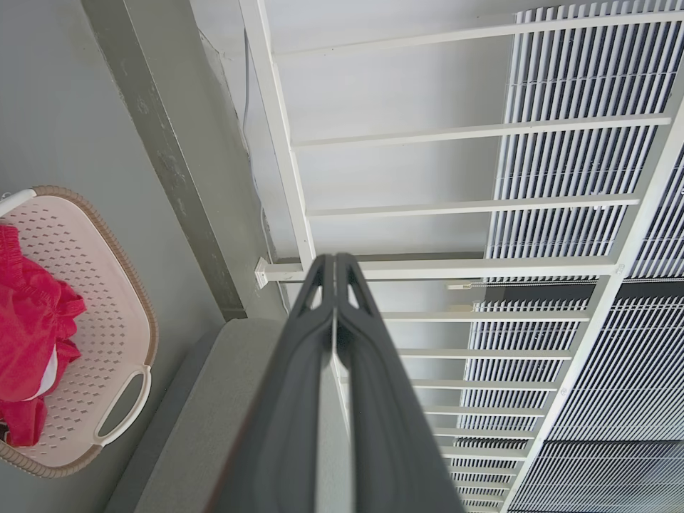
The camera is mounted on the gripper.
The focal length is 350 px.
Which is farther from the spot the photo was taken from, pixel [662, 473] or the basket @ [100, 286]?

pixel [662, 473]

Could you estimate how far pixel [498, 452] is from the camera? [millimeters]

1468 mm

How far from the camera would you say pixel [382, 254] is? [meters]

1.152 m

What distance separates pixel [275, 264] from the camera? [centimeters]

104.5 cm

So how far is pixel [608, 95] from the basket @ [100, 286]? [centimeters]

102.2 cm

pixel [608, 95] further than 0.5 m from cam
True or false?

true

